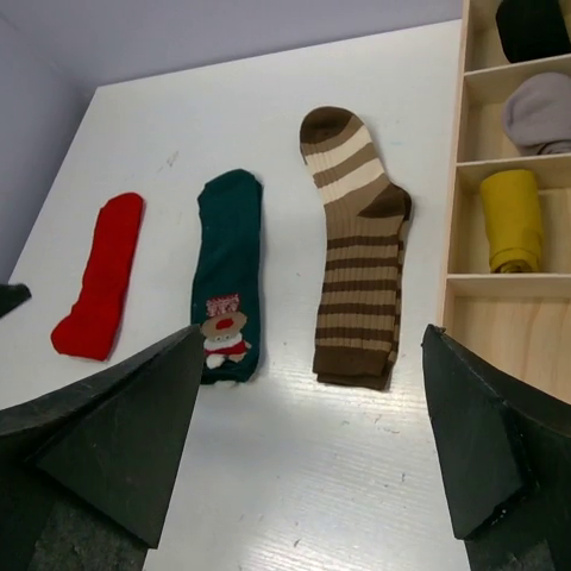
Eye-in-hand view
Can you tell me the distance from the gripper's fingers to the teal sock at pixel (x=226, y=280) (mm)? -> Approximately 382 mm.
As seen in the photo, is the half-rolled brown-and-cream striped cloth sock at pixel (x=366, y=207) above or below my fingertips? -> Above.
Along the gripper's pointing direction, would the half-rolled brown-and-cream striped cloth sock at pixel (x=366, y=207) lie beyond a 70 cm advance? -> Nope.
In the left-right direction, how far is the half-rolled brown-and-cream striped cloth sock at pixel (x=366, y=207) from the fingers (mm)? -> Right 44 mm.
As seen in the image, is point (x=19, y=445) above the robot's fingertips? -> Nope.
